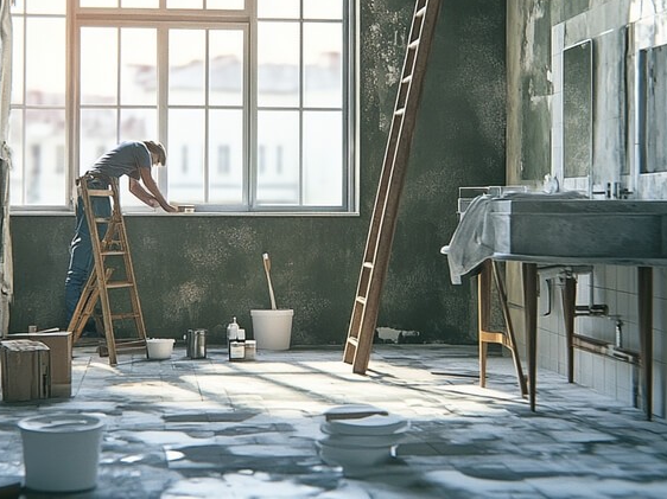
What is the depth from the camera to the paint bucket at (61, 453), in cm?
370.1
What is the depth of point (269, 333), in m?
7.20
